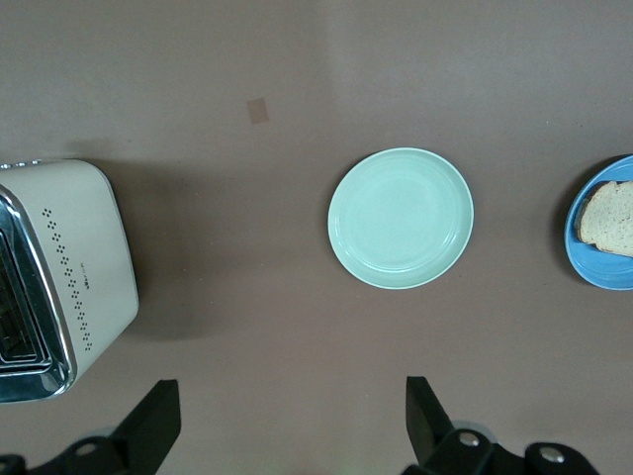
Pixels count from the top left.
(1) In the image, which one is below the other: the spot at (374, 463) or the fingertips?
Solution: The spot at (374, 463)
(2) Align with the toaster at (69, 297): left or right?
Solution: Left
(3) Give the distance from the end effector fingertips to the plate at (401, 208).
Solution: Roughly 15.9 in
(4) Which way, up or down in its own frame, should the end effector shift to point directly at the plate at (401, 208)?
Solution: Up
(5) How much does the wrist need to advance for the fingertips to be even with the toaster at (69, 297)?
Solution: Roughly 9.5 in
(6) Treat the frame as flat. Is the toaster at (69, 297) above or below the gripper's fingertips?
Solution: Above
